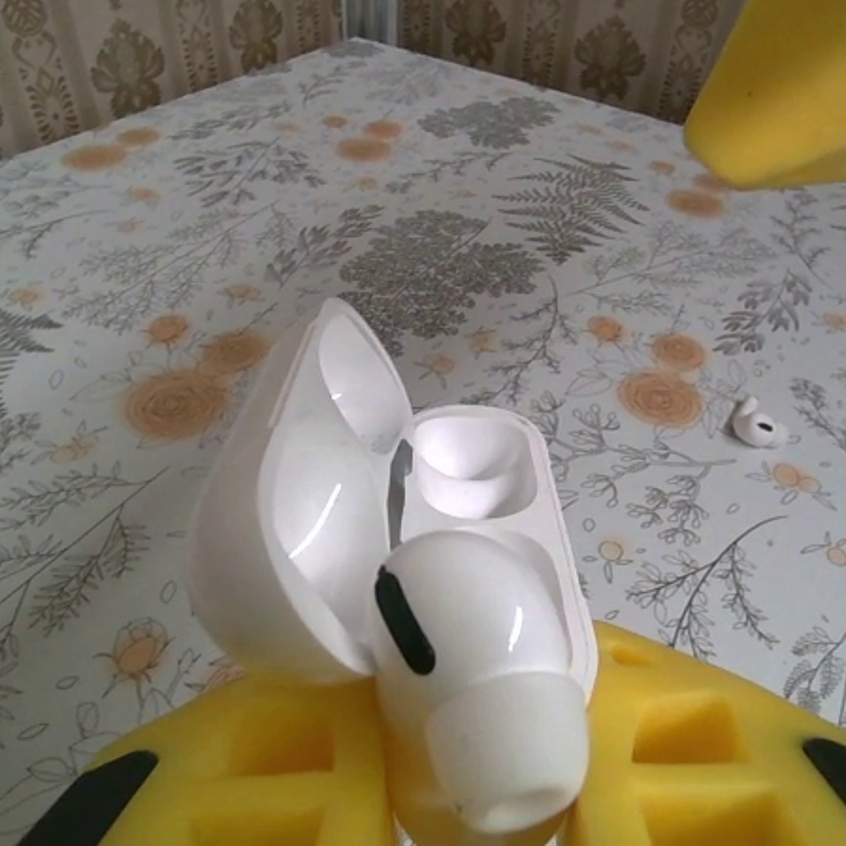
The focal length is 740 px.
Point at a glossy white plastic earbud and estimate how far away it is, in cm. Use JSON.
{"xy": [468, 639], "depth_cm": 5.4}
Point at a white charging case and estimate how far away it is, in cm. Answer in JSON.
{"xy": [259, 600], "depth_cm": 5.6}
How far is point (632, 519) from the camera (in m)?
0.29
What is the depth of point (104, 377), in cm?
33.0
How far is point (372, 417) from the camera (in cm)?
9.9
